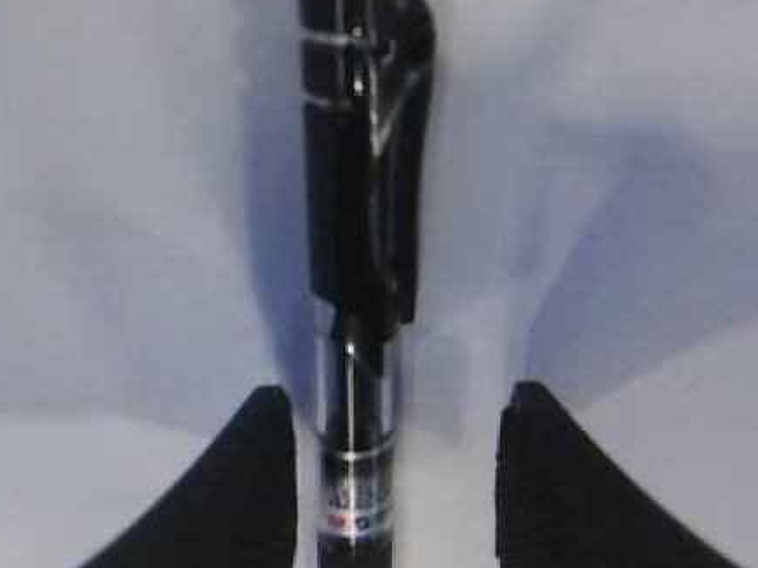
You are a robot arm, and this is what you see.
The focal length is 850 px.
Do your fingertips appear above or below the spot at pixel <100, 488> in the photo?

above

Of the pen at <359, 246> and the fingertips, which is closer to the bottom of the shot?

the fingertips

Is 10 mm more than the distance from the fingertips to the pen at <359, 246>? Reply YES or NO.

NO

